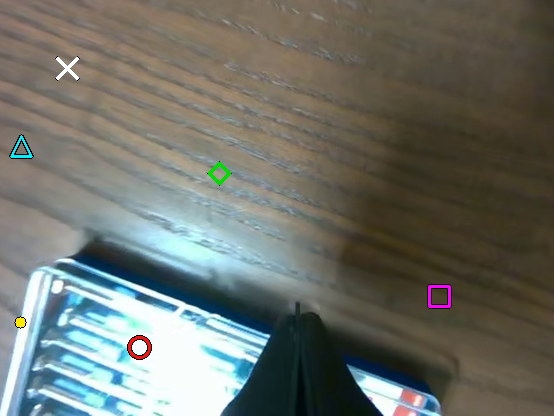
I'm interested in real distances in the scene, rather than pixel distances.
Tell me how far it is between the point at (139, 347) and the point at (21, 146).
0.079 m
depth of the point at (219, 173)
0.122 m
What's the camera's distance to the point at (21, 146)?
0.130 m
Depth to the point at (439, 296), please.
0.118 m
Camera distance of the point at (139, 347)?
0.133 m
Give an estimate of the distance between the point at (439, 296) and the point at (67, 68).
0.141 m
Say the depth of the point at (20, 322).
0.140 m
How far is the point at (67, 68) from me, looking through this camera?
0.124 m
